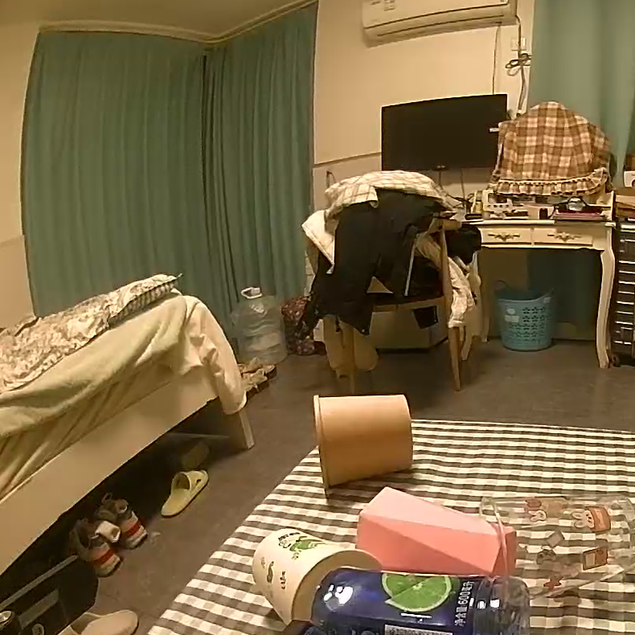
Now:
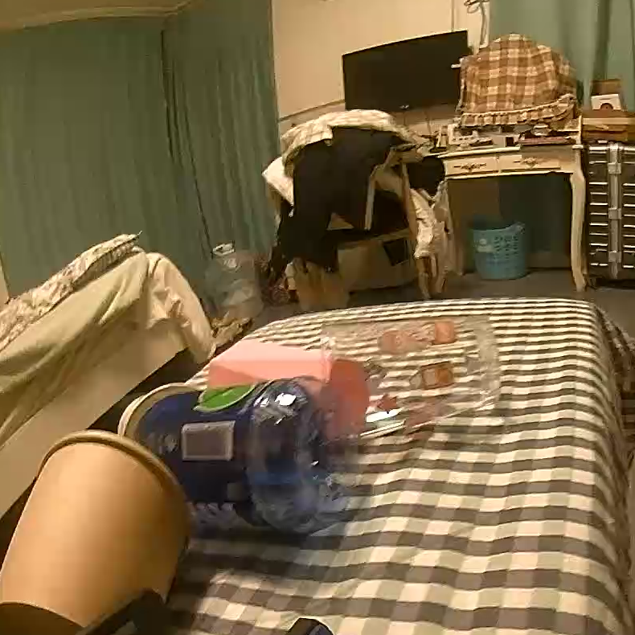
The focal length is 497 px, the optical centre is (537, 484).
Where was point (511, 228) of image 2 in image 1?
[539, 300]
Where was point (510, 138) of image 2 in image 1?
[544, 210]
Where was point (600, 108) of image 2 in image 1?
[632, 184]
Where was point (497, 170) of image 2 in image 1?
[531, 242]
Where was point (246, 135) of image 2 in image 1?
[280, 177]
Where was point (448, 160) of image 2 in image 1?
[483, 228]
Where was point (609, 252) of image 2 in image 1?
[634, 332]
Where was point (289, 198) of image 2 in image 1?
[329, 256]
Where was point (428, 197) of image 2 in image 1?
[464, 266]
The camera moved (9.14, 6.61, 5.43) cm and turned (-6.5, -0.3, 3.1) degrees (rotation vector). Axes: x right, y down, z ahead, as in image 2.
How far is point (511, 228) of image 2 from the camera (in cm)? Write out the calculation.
In image 1: (539, 300)
Lens distortion: too large to triangulate
Estimated depth: about 222.1 cm
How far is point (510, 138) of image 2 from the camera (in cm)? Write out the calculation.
In image 1: (544, 210)
Lens distortion: too large to triangulate
Estimated depth: about 188.0 cm
